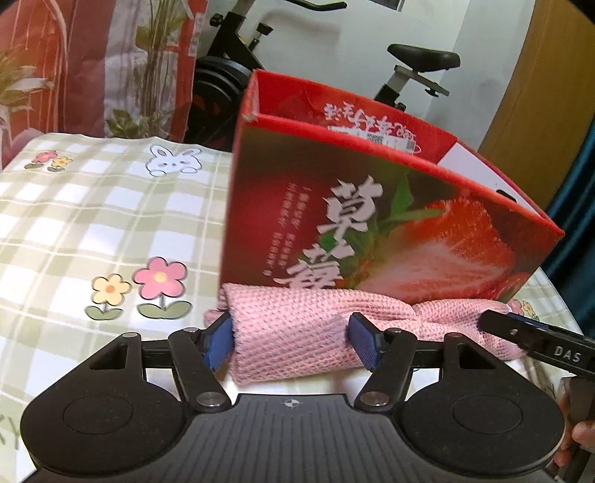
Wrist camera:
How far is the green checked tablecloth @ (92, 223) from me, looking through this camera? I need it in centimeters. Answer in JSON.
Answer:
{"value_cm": 20.3}
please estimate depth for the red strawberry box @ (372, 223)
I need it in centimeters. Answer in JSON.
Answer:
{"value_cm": 14.8}
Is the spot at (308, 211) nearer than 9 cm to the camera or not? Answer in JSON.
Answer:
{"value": false}
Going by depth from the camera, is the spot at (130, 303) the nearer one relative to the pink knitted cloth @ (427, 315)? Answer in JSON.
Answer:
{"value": true}
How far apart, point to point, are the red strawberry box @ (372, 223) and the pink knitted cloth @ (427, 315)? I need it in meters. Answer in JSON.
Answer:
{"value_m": 0.096}
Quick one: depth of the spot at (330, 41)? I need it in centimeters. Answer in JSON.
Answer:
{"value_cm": 90.8}
